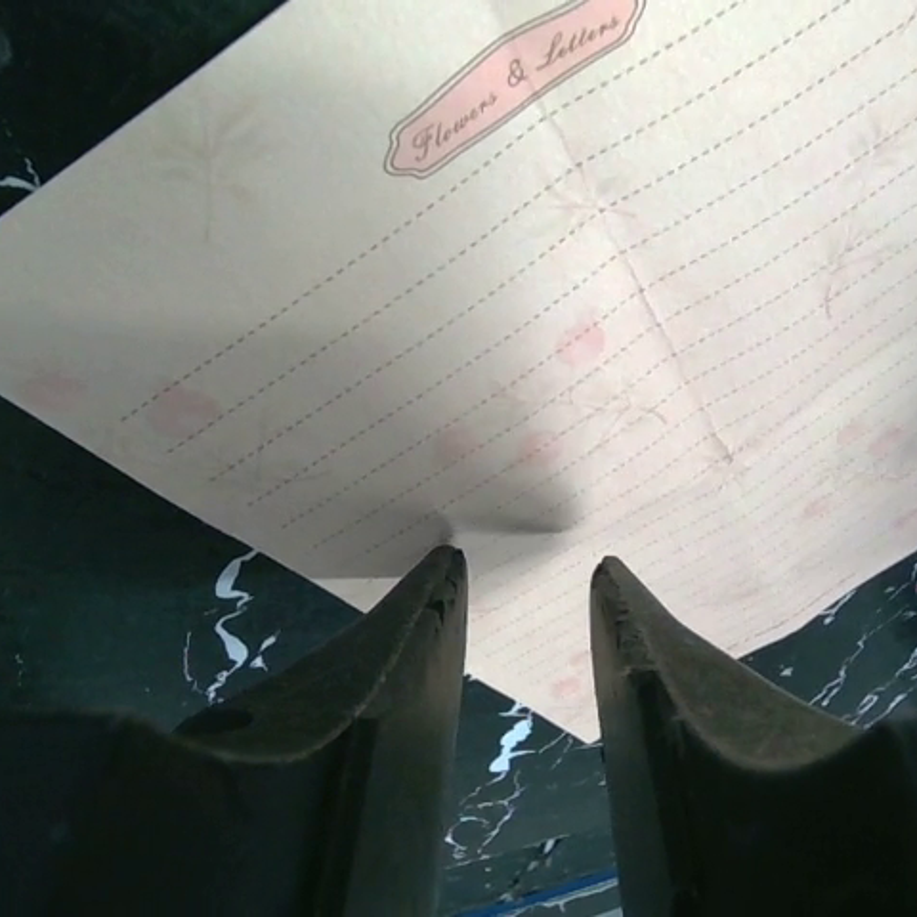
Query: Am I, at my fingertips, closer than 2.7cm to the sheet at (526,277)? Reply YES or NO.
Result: NO
